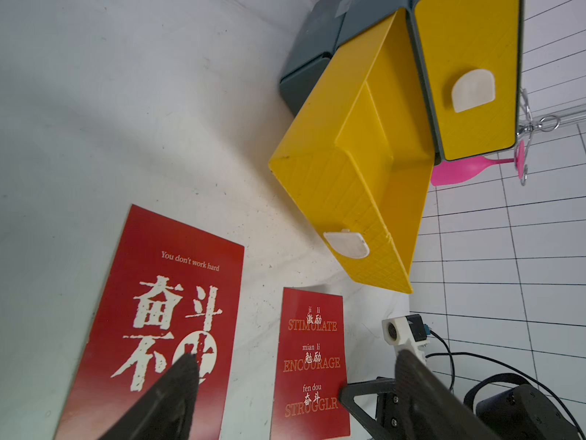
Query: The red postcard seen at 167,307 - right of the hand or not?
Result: nope
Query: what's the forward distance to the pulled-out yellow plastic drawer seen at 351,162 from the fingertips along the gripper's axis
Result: about 8.4 centimeters
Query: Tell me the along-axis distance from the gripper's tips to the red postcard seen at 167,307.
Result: about 6.1 centimeters
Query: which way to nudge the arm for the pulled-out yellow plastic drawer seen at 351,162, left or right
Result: right
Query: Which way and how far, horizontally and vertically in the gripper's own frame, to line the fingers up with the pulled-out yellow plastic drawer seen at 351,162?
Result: 3.7 centimeters to the right, 5.0 centimeters up
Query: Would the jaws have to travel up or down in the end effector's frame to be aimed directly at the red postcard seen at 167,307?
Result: down
